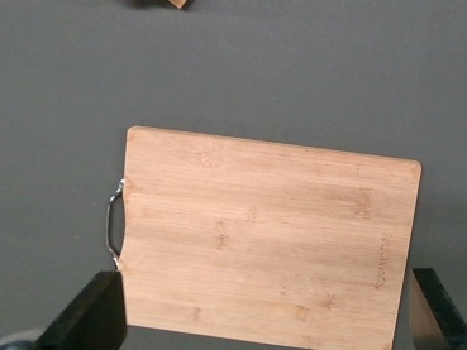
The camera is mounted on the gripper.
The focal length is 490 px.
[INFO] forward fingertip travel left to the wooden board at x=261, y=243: 39.1 cm
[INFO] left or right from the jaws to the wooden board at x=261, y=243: left
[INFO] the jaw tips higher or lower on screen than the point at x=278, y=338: higher
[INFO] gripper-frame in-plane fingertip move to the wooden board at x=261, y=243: left: 3.5 cm / down: 11.8 cm
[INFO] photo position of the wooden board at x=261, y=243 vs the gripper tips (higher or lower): higher
